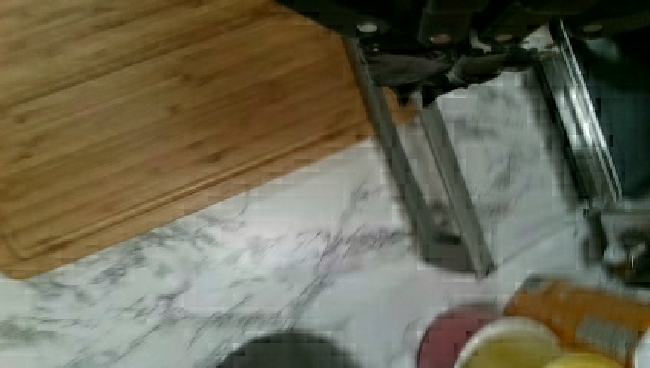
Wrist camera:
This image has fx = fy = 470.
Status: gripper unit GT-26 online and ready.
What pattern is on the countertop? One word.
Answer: Marbled
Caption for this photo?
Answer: A robot gripper's view of a wooden board and other items on a marbled countertop.
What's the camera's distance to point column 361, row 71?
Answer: 43.9 cm
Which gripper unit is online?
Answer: The gripper unit online is GT-26.
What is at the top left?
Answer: It is a wooden cutting board.
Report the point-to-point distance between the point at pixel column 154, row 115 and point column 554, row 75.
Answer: 38.6 cm
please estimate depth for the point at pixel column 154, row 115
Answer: 40.8 cm
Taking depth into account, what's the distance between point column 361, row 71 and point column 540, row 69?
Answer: 19.7 cm
